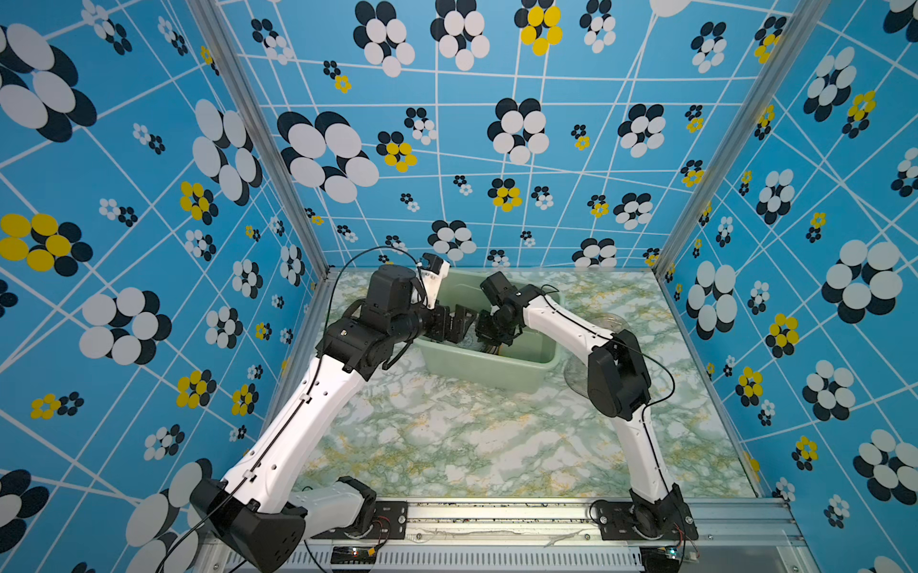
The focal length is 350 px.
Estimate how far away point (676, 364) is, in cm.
99.5
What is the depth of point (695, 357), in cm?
106.5
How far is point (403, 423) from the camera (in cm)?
89.2
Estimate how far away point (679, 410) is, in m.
0.908
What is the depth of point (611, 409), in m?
0.583
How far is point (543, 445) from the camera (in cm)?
85.6
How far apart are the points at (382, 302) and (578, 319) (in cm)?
35.5
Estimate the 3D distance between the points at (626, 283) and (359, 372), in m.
1.002
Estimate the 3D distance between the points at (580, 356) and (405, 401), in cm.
50.4
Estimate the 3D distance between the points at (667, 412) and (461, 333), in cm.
63.9
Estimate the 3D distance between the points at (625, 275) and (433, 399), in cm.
77.5
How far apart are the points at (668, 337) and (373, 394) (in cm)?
87.1
